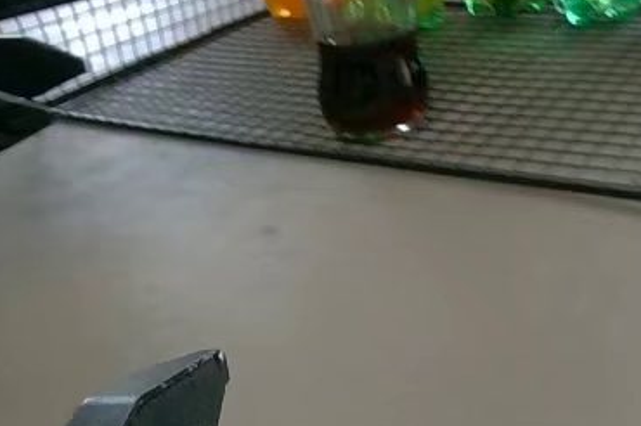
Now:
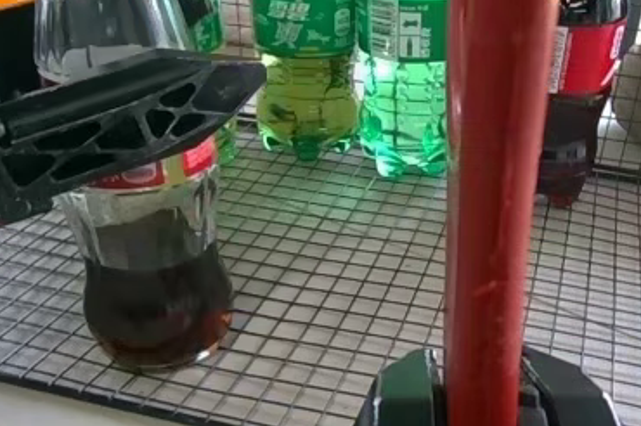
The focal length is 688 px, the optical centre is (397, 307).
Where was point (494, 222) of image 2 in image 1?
moved
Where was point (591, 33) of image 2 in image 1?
out of view
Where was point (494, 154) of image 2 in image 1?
moved
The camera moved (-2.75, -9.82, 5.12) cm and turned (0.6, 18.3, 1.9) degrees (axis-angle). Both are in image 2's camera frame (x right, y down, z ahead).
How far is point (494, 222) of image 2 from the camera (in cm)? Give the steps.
Match in image 1: it moved, so can't triangulate
Depth by eye ≈ 6.0 cm
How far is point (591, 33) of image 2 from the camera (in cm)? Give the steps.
Match in image 1: out of view, so can't triangulate
Depth by eye ≈ 29.8 cm
